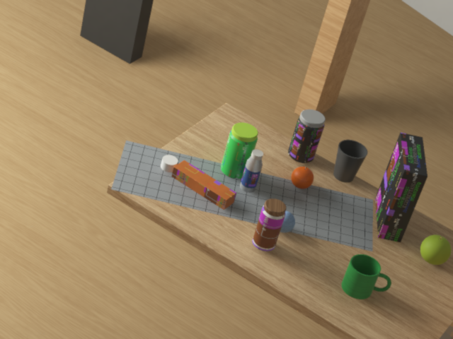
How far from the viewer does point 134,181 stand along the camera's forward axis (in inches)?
121.24

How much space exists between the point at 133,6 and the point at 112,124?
50.2cm

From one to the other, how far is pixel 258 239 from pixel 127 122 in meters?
1.510

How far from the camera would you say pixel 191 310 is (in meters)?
3.658

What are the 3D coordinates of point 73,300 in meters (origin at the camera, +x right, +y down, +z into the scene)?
(-0.465, 0.399, 3.583)

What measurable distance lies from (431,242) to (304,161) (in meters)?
0.453

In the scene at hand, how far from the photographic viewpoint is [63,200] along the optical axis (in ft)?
12.902

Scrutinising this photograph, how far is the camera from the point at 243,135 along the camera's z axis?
10.172 ft

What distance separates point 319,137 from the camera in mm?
3261

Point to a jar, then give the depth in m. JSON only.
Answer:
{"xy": [238, 150], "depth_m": 3.116}

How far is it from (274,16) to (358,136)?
0.865m

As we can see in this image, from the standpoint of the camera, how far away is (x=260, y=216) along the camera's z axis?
292.8 cm

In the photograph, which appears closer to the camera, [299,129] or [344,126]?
[299,129]

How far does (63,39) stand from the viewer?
4699 mm

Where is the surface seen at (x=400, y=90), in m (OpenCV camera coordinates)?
(0.728, -0.331, 4.943)

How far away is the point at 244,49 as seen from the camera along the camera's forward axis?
16.181ft

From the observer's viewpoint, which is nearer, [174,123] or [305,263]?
[305,263]

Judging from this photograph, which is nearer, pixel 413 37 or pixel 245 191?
pixel 245 191
